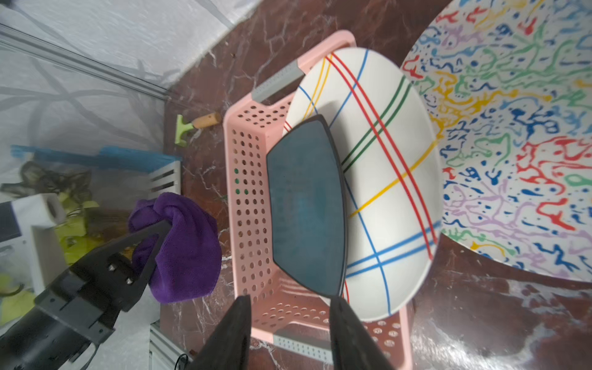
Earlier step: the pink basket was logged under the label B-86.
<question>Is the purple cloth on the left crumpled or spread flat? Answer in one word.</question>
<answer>Crumpled</answer>
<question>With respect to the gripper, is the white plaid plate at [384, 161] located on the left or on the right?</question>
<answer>Right, no doubt.</answer>
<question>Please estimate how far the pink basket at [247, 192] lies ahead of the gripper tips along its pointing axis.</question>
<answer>The pink basket at [247, 192]: 8.6 inches.</answer>
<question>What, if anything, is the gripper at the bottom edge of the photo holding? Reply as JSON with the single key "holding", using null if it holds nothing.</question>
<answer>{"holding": null}</answer>
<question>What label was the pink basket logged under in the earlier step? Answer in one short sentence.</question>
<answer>The pink basket was logged under the label B-86.</answer>
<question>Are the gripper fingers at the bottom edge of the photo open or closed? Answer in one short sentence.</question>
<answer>The gripper fingers are open.</answer>
